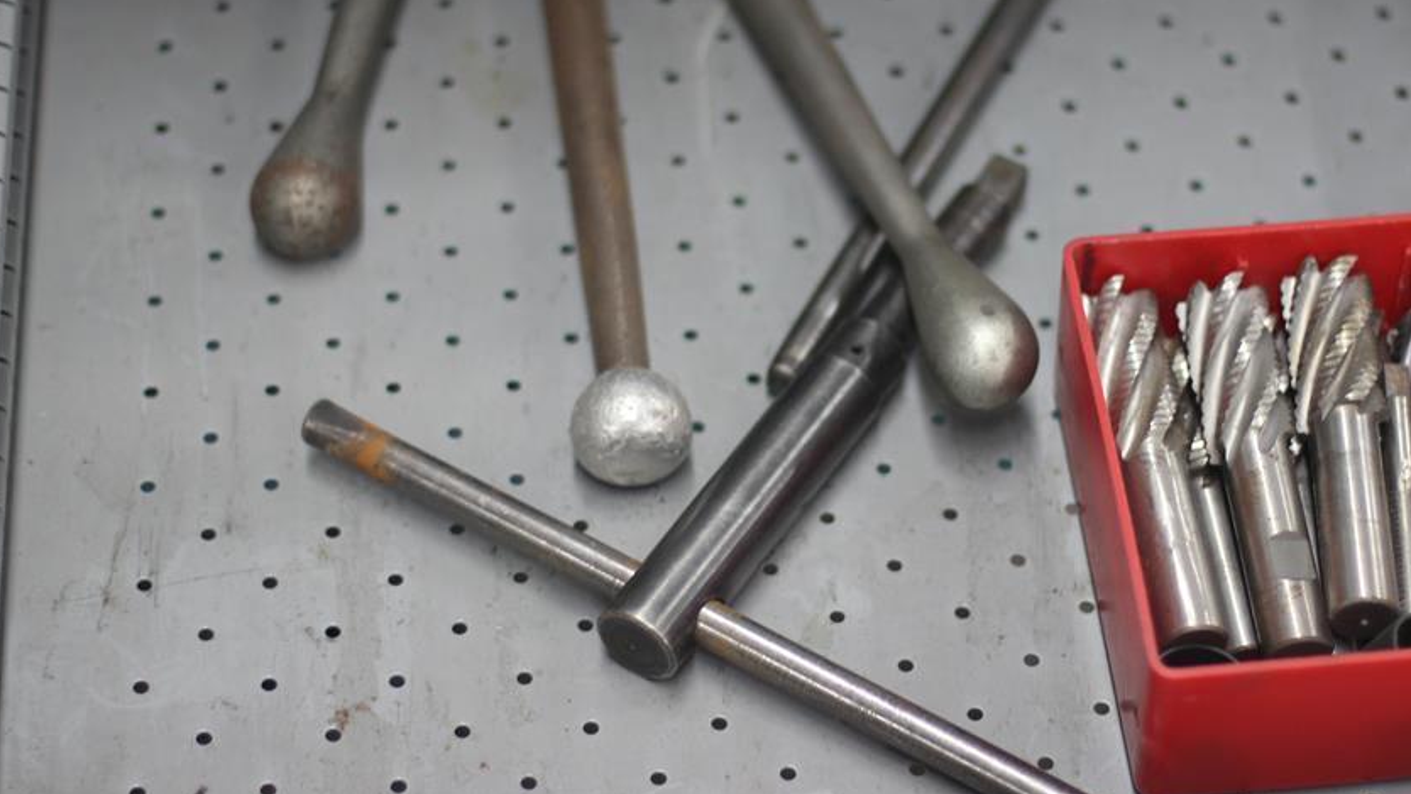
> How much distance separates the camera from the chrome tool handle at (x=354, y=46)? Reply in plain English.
Roughly 99.1 centimeters from the viewpoint.
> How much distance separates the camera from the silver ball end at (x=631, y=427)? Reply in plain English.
Roughly 91.0 centimeters from the viewpoint.
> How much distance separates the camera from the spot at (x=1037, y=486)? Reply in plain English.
Roughly 93.4 centimeters from the viewpoint.
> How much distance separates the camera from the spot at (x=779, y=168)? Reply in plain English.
Roughly 99.7 centimeters from the viewpoint.
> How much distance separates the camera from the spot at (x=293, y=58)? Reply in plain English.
Roughly 101.5 centimeters from the viewpoint.
